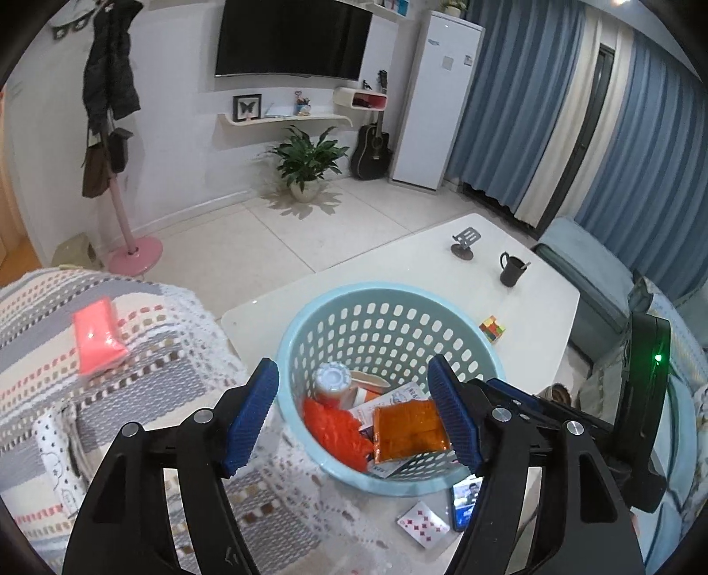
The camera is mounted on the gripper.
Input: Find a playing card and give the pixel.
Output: x=422, y=521
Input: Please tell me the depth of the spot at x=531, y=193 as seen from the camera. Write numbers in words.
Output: one hundred eighty-eight centimetres
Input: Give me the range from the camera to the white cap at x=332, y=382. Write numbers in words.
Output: thirty-four centimetres
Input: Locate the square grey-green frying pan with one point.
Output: square grey-green frying pan not found
